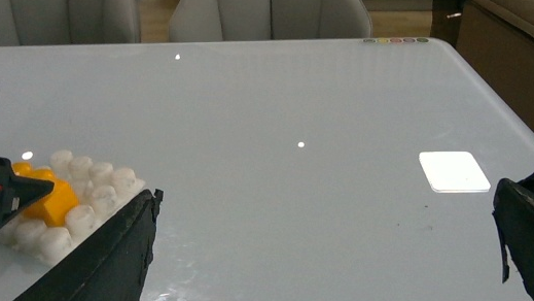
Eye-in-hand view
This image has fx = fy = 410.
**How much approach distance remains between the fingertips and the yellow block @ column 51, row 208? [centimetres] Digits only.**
21

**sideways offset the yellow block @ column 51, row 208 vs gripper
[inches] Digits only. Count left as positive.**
9

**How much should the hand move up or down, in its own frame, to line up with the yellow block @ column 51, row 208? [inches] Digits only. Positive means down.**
8

